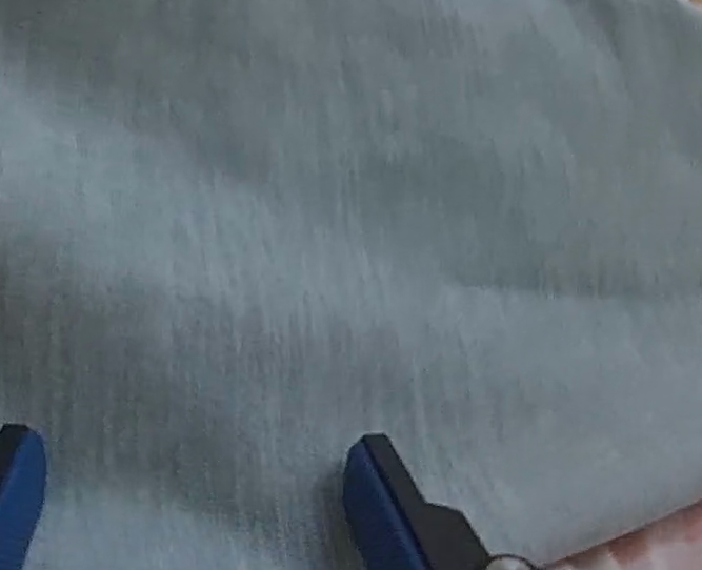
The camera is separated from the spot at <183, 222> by 13.0 centimetres.
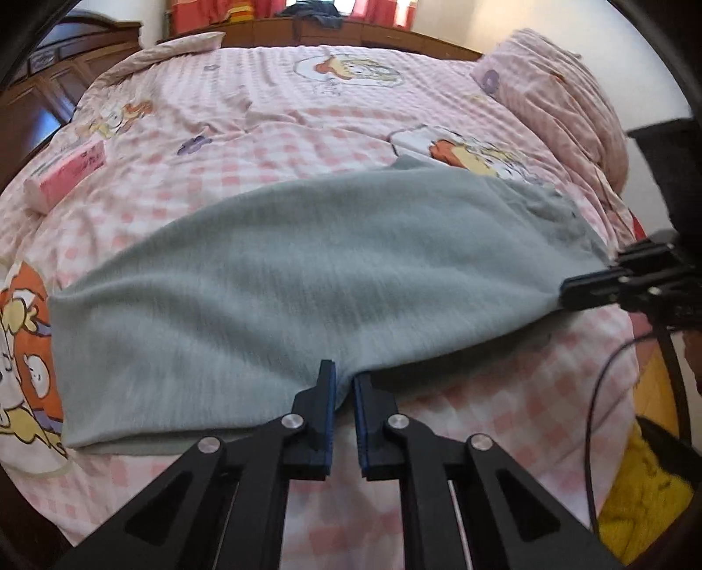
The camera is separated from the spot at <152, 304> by 14.3 centimetres.
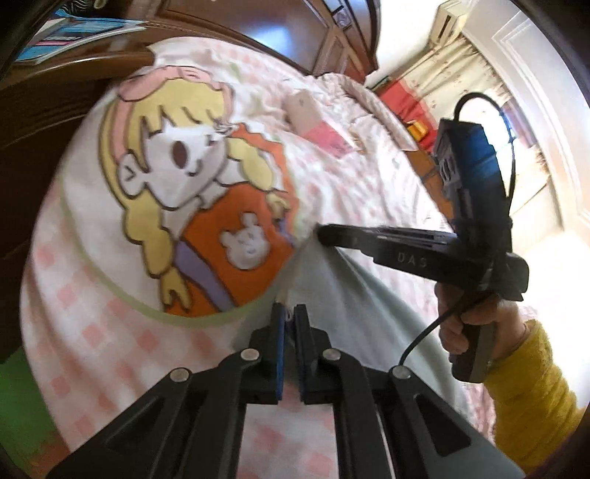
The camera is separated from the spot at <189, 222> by 17.3 centimetres.
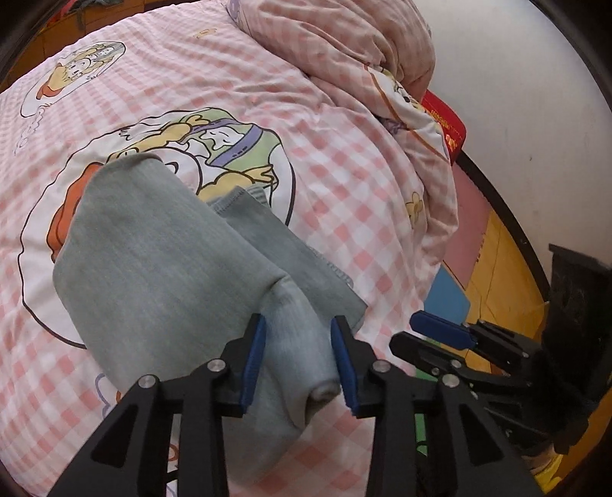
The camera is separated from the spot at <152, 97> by 23.8 centimetres.
